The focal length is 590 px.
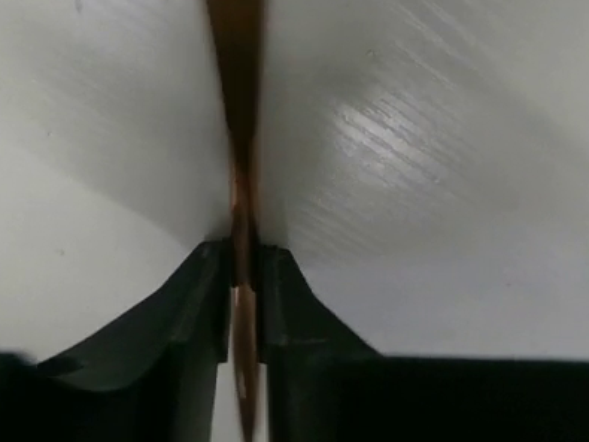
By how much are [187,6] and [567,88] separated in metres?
0.077

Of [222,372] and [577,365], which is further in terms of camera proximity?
[222,372]

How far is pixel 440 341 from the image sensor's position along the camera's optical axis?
180 mm

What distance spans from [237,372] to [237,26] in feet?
0.381

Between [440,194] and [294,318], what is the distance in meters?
0.059

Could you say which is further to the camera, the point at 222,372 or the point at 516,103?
the point at 222,372

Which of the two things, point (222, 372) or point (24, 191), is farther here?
point (222, 372)

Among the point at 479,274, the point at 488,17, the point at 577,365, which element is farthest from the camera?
the point at 479,274

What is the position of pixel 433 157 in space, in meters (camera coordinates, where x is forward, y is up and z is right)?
(0.131, 0.014, 0.031)

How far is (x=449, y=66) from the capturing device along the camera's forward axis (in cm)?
11.5

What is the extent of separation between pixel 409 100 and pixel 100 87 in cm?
6.3

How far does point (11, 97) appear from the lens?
117 millimetres

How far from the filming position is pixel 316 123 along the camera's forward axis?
0.405ft

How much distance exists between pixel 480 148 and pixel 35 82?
9.5cm

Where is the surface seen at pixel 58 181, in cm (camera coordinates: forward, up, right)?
(13.3, 0.9, -5.5)

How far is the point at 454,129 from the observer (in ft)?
0.412

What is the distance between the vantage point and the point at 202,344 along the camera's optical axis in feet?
0.361

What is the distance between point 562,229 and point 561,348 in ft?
0.177

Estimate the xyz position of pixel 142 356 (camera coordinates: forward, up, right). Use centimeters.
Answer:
(7.9, -1.8, -2.1)

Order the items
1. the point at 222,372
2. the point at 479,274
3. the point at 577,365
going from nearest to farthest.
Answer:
the point at 577,365
the point at 479,274
the point at 222,372

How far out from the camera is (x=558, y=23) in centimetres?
11.0

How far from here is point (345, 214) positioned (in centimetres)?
14.2

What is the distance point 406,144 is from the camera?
128mm
